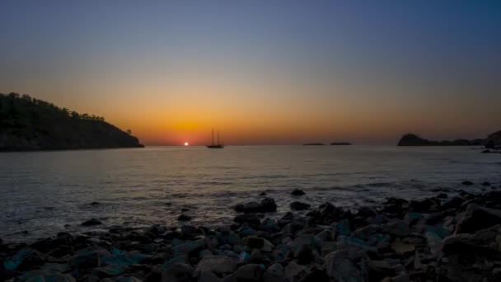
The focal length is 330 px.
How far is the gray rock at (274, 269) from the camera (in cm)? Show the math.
Edges: (266, 268), (283, 272)
Real size ≈ 32.2 cm
Apparent size = √((283 − 266)² + (272 − 268)²) = 17 px
Distance from the camera = focal length × real size ÷ apparent size = 330 × 32.2 ÷ 17 = 625.1 cm
